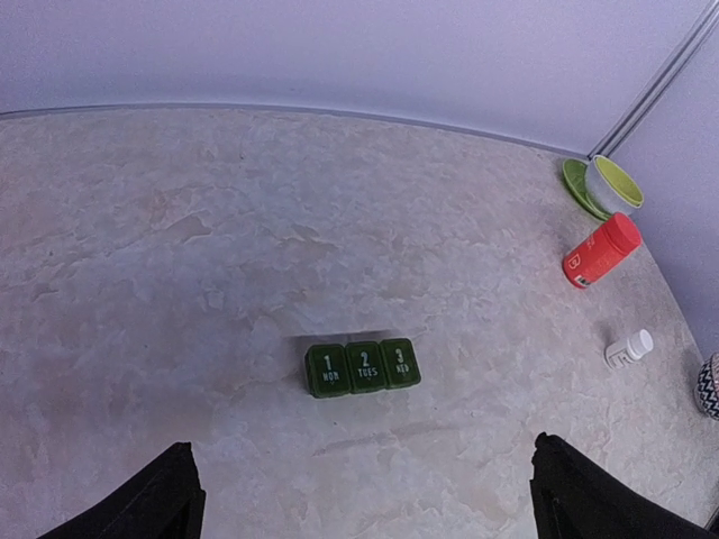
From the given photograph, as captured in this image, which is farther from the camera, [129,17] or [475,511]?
[129,17]

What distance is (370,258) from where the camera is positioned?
1.284 ft

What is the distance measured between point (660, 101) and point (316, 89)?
0.713 metres

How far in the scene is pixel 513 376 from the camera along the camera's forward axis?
36.7 cm

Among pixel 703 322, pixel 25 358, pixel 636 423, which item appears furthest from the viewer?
pixel 703 322

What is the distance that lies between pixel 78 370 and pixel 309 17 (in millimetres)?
447

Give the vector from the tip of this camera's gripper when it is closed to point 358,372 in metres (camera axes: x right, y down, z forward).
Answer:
(-0.003, 0.027, 0.201)

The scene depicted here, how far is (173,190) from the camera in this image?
361 mm

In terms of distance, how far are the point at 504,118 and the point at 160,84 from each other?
558mm

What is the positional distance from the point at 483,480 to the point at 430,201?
316 mm

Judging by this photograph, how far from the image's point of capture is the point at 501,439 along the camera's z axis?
325 millimetres

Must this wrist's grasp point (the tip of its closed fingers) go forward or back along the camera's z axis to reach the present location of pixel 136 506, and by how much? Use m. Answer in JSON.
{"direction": "back", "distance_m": 0.031}

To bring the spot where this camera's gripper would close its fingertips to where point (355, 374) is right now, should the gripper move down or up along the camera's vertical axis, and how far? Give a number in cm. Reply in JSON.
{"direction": "down", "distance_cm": 2.8}

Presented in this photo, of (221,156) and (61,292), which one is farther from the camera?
(221,156)

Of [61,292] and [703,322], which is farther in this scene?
[703,322]

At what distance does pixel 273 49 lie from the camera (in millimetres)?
440

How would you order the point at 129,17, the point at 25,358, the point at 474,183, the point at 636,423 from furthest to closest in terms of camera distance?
the point at 474,183
the point at 636,423
the point at 129,17
the point at 25,358

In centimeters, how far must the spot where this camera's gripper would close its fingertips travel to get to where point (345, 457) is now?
20.6

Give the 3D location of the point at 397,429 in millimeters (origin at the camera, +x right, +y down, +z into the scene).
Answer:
(29, 129, 304)

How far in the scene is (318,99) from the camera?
52.7cm

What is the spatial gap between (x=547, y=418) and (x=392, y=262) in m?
0.227

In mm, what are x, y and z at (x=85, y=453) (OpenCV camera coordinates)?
(-195, 130, 214)

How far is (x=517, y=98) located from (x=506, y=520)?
0.622m

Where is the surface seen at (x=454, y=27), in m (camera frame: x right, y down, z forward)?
(0.128, -0.333, 0.465)

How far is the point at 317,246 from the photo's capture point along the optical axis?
37.9cm

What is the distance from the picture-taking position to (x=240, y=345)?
30.1cm

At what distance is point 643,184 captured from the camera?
0.691 meters
